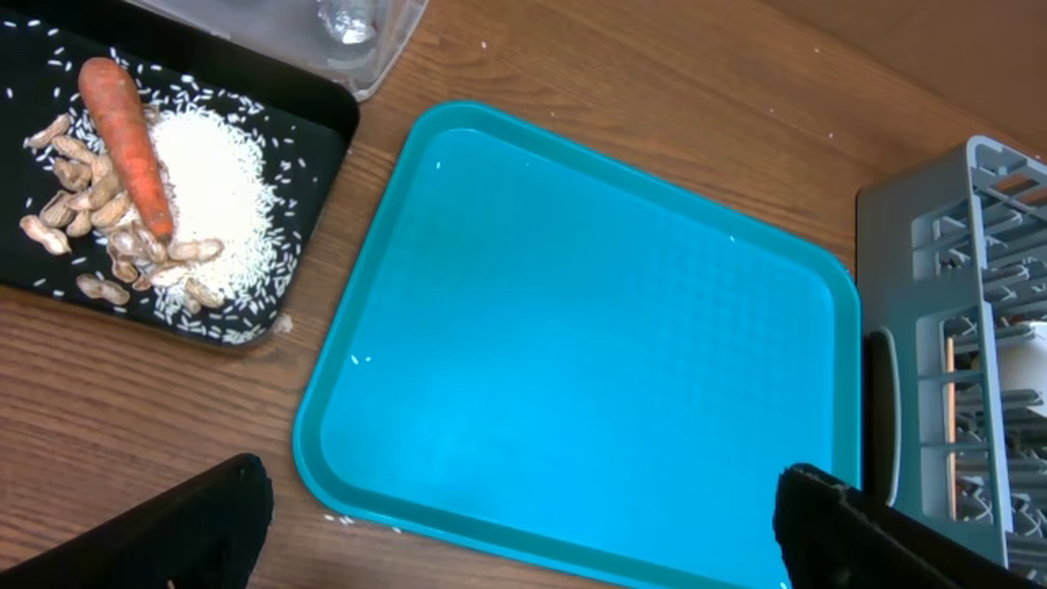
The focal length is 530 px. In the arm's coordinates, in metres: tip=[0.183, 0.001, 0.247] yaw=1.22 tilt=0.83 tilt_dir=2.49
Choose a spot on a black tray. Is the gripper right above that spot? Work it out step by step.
Black tray: at (311, 115)
Spot straight below the gripper: (390, 477)
Gap right in the image: about -0.077 m
Gap up in the image: about 0.240 m
Image right, in the arm's axes = (cos(yaw), sin(yaw)) = (cos(1.22), sin(1.22)) = (0.344, 0.939)
Image up, in the arm's axes = (-sin(yaw), cos(yaw)) = (-0.939, 0.344)
Move = gap right * image right + gap up * image up = -0.077 * (0.344, 0.939) + 0.240 * (-0.939, 0.344) = (-0.252, 0.010) m
Goal = tip + move = (0.183, 0.001) + (-0.252, 0.010) = (-0.069, 0.011) m
Length of the move = sqrt((-0.252)^2 + 0.010^2) = 0.252 m
Lined up (within 0.02 m)? 0.252 >= 0.02, so no
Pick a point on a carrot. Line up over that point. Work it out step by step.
Carrot: at (107, 87)
Spot straight below the gripper: (390, 477)
Gap right in the image: about -0.190 m
Gap up in the image: about 0.218 m
Image right, in the arm's axes = (cos(yaw), sin(yaw)) = (cos(1.22), sin(1.22)) = (0.344, 0.939)
Image up, in the arm's axes = (-sin(yaw), cos(yaw)) = (-0.939, 0.344)
Move = gap right * image right + gap up * image up = -0.190 * (0.344, 0.939) + 0.218 * (-0.939, 0.344) = (-0.270, -0.103) m
Goal = tip + move = (0.183, 0.001) + (-0.270, -0.103) = (-0.087, -0.102) m
Length of the move = sqrt((-0.270)^2 + (-0.103)^2) = 0.289 m
Lined up to begin with (within 0.02 m)? 0.289 >= 0.02, so no
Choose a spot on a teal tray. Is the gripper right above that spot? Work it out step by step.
Teal tray: at (586, 370)
Spot straight below the gripper: (390, 477)
Gap right in the image: about 0.131 m
Gap up in the image: about 0.075 m
Image right, in the arm's axes = (cos(yaw), sin(yaw)) = (cos(1.22), sin(1.22)) = (0.344, 0.939)
Image up, in the arm's axes = (-sin(yaw), cos(yaw)) = (-0.939, 0.344)
Move = gap right * image right + gap up * image up = 0.131 * (0.344, 0.939) + 0.075 * (-0.939, 0.344) = (-0.025, 0.149) m
Goal = tip + move = (0.183, 0.001) + (-0.025, 0.149) = (0.158, 0.150) m
Length of the move = sqrt((-0.025)^2 + 0.149^2) = 0.151 m
Lined up (within 0.02 m)? 0.151 >= 0.02, so no
